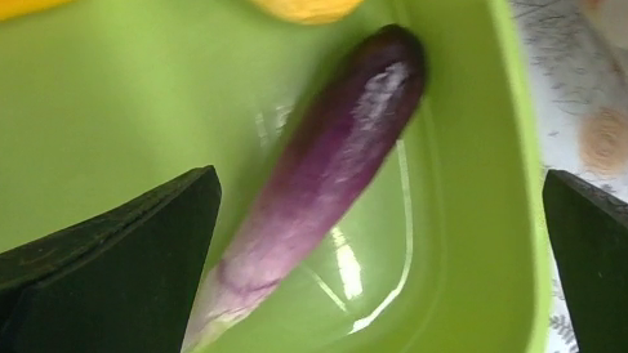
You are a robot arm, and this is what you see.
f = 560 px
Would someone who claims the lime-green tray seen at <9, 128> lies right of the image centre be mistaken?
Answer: yes
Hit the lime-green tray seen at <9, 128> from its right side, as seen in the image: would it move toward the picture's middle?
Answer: no
